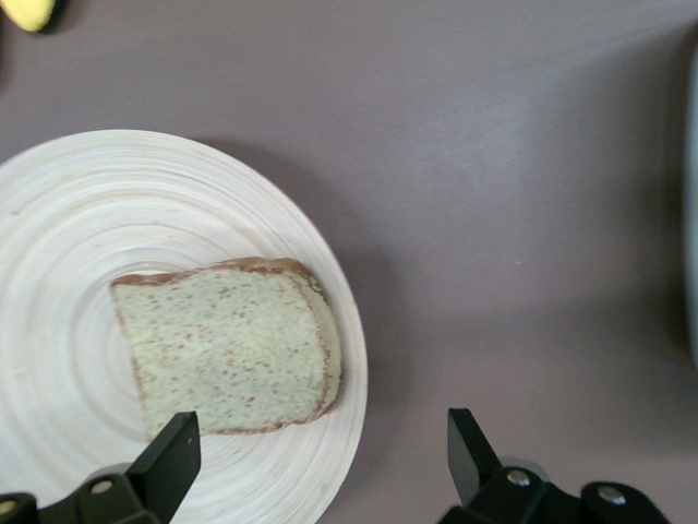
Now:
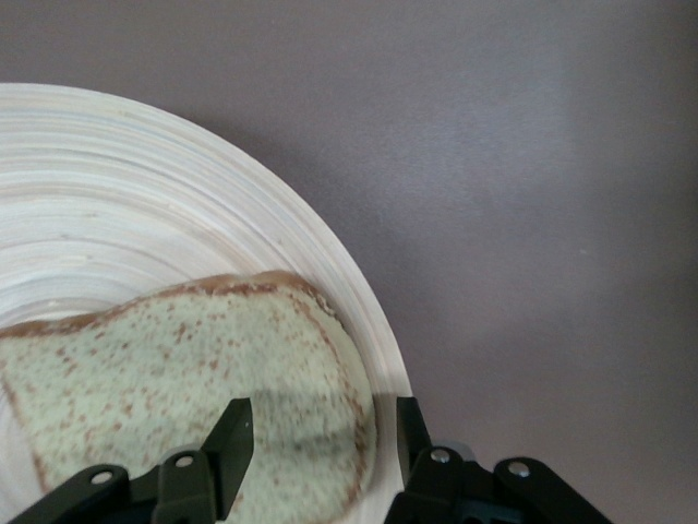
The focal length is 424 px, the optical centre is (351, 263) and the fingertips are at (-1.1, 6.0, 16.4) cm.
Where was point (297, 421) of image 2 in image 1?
[289, 356]
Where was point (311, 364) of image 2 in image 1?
[300, 321]
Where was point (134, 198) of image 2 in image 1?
[200, 202]
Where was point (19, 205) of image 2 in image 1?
[129, 201]
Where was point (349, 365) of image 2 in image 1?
[324, 324]
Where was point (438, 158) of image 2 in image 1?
[414, 184]
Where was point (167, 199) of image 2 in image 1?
[220, 205]
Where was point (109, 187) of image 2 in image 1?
[186, 194]
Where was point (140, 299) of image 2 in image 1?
[199, 269]
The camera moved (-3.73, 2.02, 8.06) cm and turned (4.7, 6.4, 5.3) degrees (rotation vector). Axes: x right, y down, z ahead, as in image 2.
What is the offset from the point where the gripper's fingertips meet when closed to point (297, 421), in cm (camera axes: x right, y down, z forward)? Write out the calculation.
In image 1: (289, 356)
Lens distortion: small
Without the rotation = (289, 356) rotated by (-4.7, -6.4, -5.3) degrees = (249, 404)
Parallax in x = 249 − 297 = -48 px
Pixels from centre = 249 − 351 = -102 px
Depth = (focal length × move right − pixels from centre × move ahead) / parallax = (424 × (-3.73) − (-102) × 8.06) / (-48) = (-1581.52 − (-822.12)) / (-48) = -759.4 / (-48) = 15.8 cm
Right of the camera = (x − centre x) × depth / focal length = (297 − 351) × 15.8 / 424 = -2.0 cm
Down from the camera = (y − centre y) × depth / focal length = (421 − 263) × 15.8 / 424 = 5.9 cm
From the fingertips = (right, down, depth) − fingertips = (-2.0, 5.9, 15.8) − (-1.1, 6.0, 16.4) = (-0.9, -0.1, -0.6) cm
Between the fingers? yes
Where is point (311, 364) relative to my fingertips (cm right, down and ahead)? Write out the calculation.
In image 1: (300, 321)
Lens distortion: small
Without the rotation = (300, 321) rotated by (-4.7, -6.4, -5.3) degrees = (257, 365)
Parallax in x = 257 − 311 = -54 px
Pixels from centre = 257 − 351 = -94 px
Depth = (focal length × move right − pixels from centre × move ahead) / parallax = (424 × (-3.73) − (-94) × 8.06) / (-54) = (-1581.52 − (-757.64)) / (-54) = -823.88 / (-54) = 15.3 cm
Right of the camera = (x − centre x) × depth / focal length = (311 − 351) × 15.3 / 424 = -1.4 cm
Down from the camera = (y − centre y) × depth / focal length = (364 − 263) × 15.3 / 424 = 3.6 cm
From the fingertips = (right, down, depth) − fingertips = (-1.4, 3.6, 15.3) − (-1.1, 6.0, 16.4) = (-0.3, -2.4, -1.1) cm
Between the fingers? no
